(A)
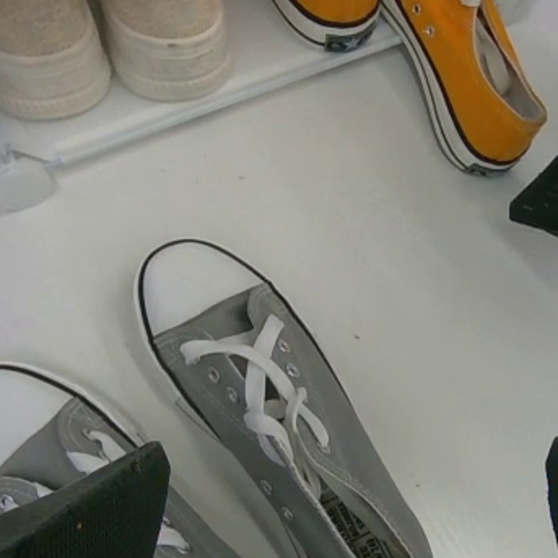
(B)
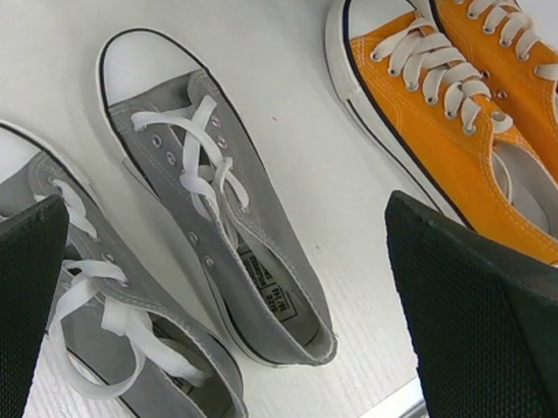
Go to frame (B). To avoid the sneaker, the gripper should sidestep right.
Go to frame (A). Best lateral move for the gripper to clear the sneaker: left.
